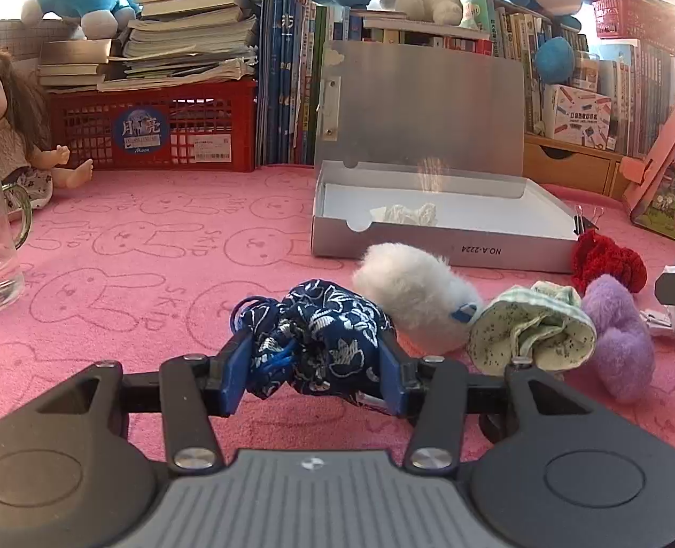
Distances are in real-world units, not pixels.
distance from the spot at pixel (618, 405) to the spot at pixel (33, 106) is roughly 0.673m
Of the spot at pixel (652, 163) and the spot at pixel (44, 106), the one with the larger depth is the spot at pixel (652, 163).
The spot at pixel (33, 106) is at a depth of 0.378m.
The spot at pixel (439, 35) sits 0.527m from the camera.
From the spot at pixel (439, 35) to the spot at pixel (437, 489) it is 0.637m.
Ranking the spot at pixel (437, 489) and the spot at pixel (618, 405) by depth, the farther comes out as the spot at pixel (618, 405).
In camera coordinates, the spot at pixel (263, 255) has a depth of 0.333m.
